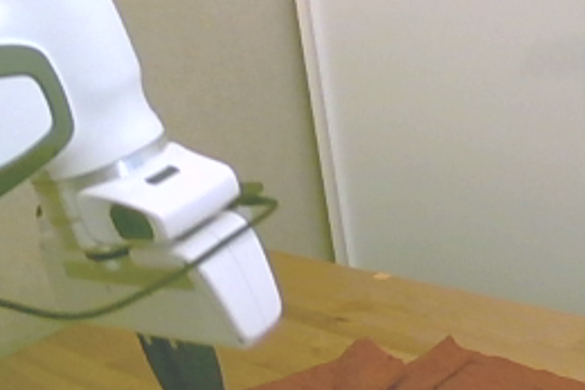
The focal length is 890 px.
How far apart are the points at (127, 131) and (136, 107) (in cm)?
1.8
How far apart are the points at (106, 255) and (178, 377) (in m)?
0.11
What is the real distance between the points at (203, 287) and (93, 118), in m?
0.12
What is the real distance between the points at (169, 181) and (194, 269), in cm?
5.4
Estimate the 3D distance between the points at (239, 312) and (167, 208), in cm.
7.5
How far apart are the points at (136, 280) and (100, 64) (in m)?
0.14
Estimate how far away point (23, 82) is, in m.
0.47
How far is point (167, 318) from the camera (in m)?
0.57
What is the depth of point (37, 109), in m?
0.48
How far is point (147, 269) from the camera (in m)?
0.56
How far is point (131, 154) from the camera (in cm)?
53.6
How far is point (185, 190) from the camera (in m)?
0.52
